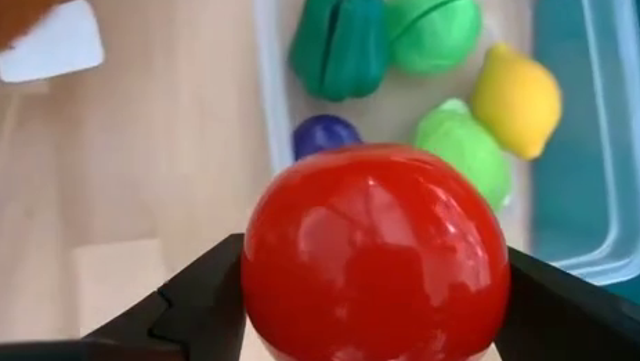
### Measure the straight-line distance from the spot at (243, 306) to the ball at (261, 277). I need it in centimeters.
0.7 cm

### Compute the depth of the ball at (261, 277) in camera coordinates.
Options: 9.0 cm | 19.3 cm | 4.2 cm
9.0 cm

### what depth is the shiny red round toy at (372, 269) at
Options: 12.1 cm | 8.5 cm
8.5 cm

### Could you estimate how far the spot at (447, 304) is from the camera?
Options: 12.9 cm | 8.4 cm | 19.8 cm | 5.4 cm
8.4 cm

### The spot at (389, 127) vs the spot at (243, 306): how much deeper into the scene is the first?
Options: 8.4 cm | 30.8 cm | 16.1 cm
16.1 cm

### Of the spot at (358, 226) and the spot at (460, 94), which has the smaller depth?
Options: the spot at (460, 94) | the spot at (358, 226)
the spot at (358, 226)

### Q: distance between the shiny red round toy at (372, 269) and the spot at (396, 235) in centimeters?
0.8 cm

